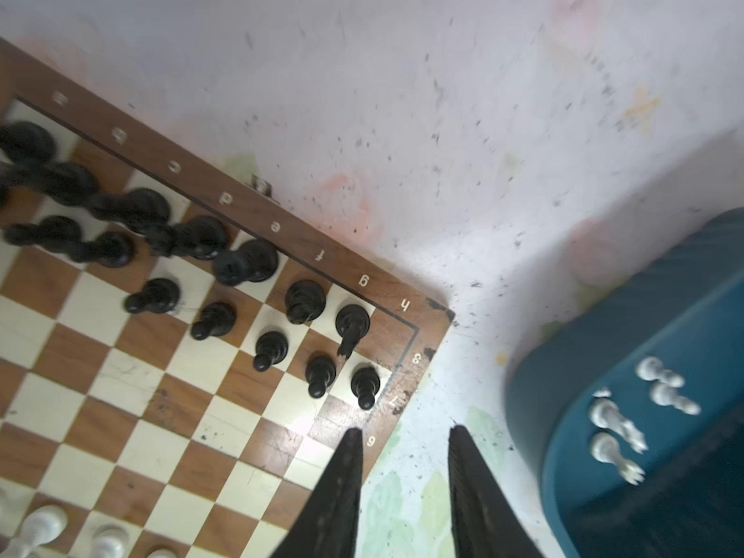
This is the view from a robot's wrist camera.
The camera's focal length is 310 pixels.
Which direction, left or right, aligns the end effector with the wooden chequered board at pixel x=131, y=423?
My answer: left.
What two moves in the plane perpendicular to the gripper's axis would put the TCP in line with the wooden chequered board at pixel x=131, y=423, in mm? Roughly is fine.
The gripper should go 136 mm left and 47 mm down.
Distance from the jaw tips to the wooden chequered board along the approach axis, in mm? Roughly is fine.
About 47 mm.
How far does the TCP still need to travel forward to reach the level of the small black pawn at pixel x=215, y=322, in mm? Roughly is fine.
Roughly 60 mm.
